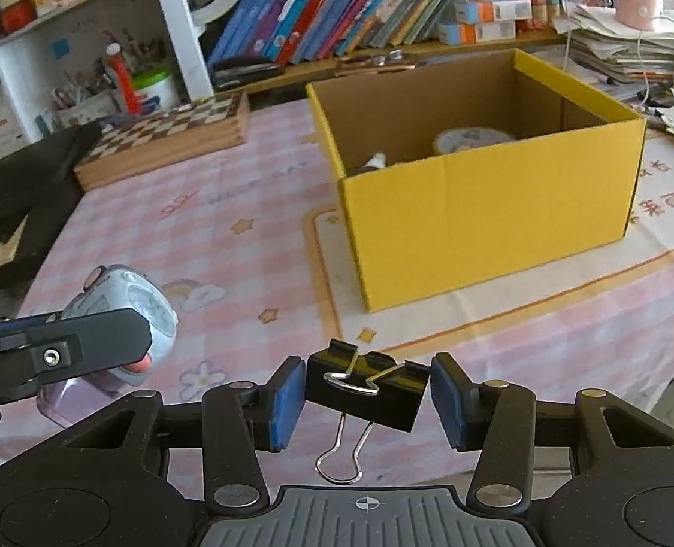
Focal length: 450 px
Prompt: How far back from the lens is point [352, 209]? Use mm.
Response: 272 millimeters

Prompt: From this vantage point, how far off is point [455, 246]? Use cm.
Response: 30.5 centimeters

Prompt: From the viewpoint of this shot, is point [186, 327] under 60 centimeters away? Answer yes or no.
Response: Yes

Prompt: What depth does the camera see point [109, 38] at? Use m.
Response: 0.835 meters

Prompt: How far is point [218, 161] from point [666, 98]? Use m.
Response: 0.692 meters

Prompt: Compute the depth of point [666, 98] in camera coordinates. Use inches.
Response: 20.4 inches

